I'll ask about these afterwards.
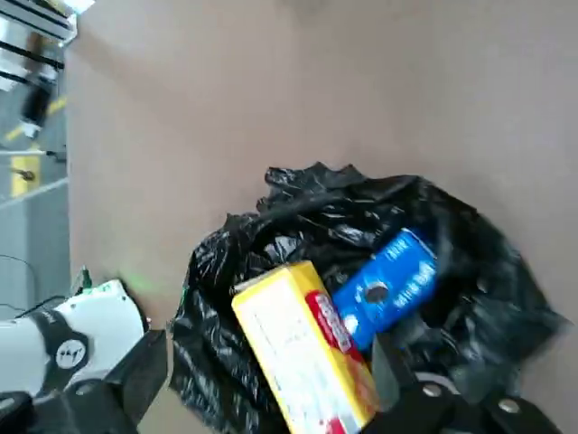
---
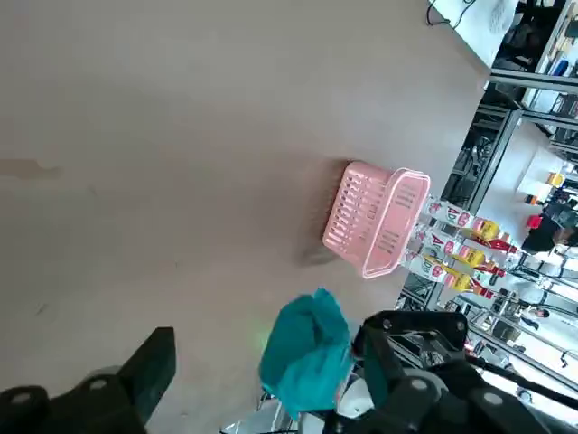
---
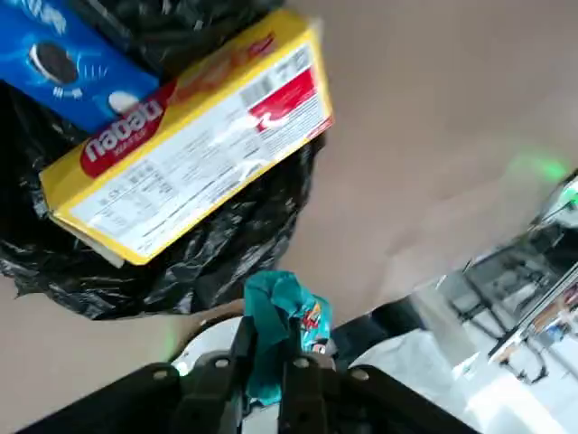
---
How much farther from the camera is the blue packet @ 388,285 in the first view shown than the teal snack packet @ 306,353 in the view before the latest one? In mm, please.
107 millimetres

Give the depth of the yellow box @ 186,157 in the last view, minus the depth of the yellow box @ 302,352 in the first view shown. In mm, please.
-86 millimetres

